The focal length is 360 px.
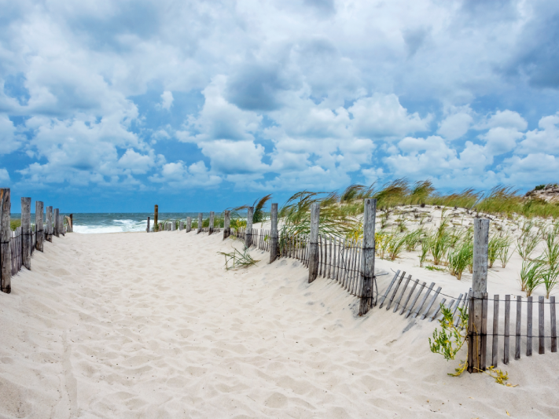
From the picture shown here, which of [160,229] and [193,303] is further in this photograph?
[160,229]

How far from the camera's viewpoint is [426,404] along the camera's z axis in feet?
10.3

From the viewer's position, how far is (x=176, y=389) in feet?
10.8

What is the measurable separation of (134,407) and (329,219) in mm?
5325

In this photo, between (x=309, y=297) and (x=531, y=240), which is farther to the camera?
(x=531, y=240)

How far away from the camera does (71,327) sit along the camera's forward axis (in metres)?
4.61

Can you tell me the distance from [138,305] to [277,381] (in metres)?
3.21

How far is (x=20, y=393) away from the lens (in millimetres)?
2765

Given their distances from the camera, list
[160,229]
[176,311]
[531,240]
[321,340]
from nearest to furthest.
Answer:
1. [321,340]
2. [176,311]
3. [531,240]
4. [160,229]

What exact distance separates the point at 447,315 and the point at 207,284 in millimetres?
4794

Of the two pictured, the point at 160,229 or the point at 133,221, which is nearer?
the point at 160,229

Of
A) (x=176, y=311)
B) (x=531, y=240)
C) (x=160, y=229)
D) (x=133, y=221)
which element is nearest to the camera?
(x=176, y=311)

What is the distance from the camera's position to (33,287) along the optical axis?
5.58m

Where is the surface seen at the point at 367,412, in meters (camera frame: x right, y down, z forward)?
(0.74, 1.71, 3.03)

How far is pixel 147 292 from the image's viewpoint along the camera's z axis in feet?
21.3

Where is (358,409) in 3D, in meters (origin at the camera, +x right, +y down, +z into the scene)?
(0.67, 1.71, 3.07)

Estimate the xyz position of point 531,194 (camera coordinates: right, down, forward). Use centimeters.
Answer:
(1178, -69, 1693)

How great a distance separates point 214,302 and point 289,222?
2.94m

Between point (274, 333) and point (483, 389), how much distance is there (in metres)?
2.40

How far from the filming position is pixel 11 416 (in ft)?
8.32

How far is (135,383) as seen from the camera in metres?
3.38

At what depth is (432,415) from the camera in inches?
117

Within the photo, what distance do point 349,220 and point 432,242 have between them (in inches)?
67.9
